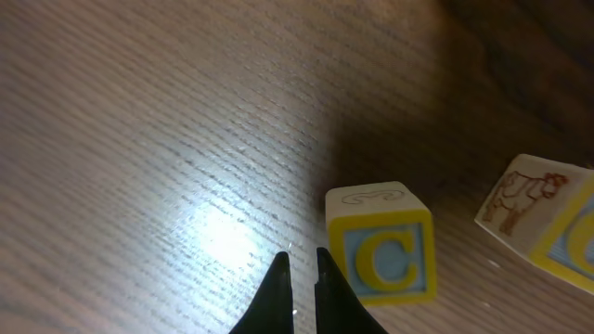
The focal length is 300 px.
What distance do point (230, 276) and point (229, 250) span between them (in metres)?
0.01

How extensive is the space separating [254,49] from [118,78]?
0.06 metres

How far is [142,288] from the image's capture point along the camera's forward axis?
0.13 meters

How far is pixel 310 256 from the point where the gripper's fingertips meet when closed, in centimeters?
2.9

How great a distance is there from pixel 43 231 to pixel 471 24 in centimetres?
19.1

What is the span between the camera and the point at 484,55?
0.10 meters

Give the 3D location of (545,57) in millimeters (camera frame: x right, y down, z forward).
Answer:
(85, -36, 101)

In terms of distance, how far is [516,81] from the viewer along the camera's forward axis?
103 mm

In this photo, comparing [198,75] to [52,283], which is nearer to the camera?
[198,75]

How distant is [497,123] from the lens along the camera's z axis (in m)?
0.11

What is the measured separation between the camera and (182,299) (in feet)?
0.43

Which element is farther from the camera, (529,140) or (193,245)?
(193,245)

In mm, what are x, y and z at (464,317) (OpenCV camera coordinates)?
(69, 62, 122)

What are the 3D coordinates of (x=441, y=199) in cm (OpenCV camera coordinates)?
(5.6, 1.3, 11.4)

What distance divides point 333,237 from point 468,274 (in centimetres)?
6.8

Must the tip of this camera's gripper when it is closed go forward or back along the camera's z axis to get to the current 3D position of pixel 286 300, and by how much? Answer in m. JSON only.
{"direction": "back", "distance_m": 0.021}

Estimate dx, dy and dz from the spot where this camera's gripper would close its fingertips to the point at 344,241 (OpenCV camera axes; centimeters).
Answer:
(1.5, -1.3, -0.7)

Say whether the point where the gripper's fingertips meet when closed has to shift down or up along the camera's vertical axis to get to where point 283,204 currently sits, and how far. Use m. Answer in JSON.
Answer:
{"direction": "up", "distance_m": 0.019}

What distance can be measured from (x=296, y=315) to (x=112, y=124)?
0.11 metres

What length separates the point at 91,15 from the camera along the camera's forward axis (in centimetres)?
11.3

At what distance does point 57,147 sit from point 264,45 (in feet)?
0.32

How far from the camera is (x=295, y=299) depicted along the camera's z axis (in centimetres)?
12.7

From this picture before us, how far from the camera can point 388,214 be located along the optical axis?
86 millimetres

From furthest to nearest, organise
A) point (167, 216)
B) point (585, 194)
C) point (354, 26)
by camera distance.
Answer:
point (167, 216), point (354, 26), point (585, 194)

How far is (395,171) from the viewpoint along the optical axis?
0.11 meters

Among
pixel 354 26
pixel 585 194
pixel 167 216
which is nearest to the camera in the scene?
pixel 585 194

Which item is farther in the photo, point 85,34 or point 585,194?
point 85,34
